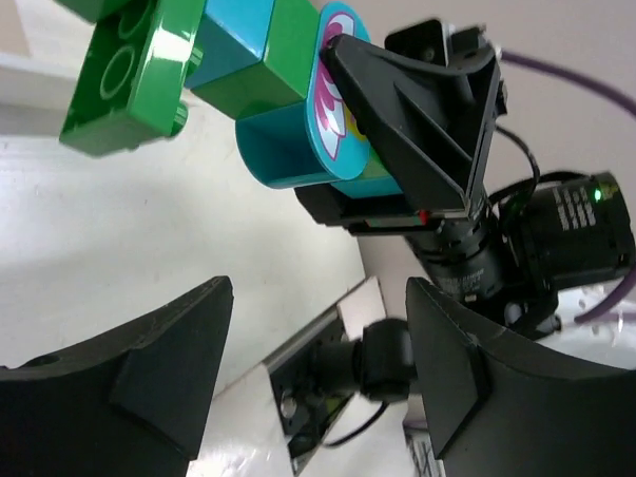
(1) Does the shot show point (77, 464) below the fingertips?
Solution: Yes.
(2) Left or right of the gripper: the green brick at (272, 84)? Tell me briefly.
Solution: Should be left.
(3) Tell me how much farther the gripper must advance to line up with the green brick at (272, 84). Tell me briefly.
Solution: Approx. 2.7 centimeters.
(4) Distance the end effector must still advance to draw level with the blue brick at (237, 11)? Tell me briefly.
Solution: 2.7 centimeters ahead.
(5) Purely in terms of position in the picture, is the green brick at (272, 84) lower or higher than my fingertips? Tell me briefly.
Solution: The green brick at (272, 84) is higher in the picture.
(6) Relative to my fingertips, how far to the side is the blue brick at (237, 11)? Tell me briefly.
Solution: 1.9 centimeters to the left, roughly.
